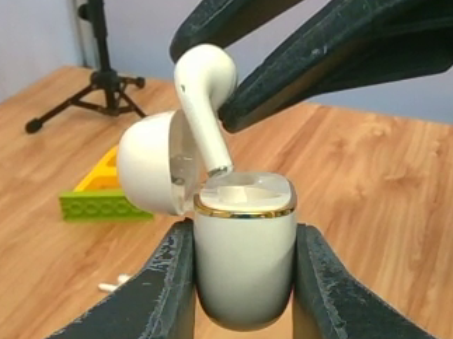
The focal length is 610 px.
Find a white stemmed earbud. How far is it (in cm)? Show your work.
Pixel: (206, 73)
Opposite edges: (205, 45), (205, 167)
Apparent size = 167 - 45 = 122 px
Actual size ≈ 2.8 cm
Distance from the camera = focal length · actual size / apparent size = 610 · 2.8 / 122 = 14.0 cm
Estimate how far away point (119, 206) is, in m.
0.632
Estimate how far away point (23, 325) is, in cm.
51.2
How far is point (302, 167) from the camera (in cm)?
72.0
